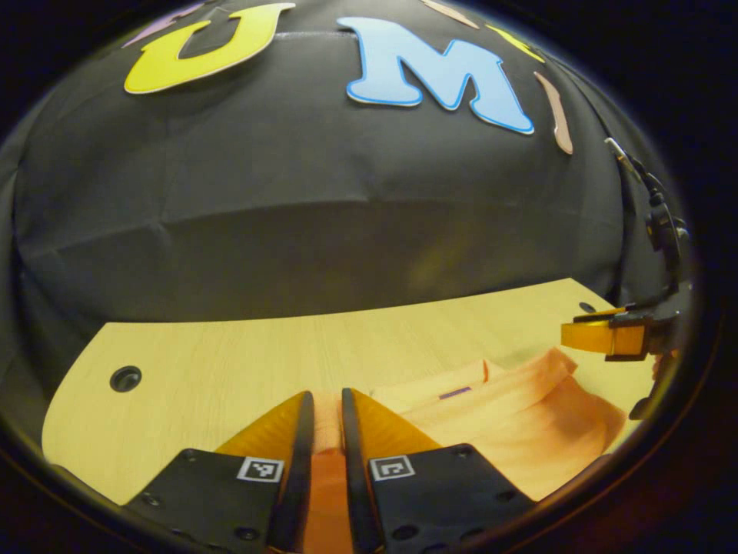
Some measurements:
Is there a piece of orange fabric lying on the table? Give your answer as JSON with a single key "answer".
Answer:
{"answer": "yes"}
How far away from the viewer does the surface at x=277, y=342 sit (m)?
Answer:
0.287
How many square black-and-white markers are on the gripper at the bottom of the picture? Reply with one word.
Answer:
Two
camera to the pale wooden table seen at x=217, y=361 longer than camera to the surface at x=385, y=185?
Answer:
no
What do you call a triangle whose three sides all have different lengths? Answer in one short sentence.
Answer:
It is called a scalene triangle.
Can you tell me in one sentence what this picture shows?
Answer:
A fisheye view over a gripper's fingers shows orange cloth on a pale wooden table, with another gripper at the right and colourful letters on a dark backdrop behind.
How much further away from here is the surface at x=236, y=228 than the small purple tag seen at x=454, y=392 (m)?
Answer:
0.066
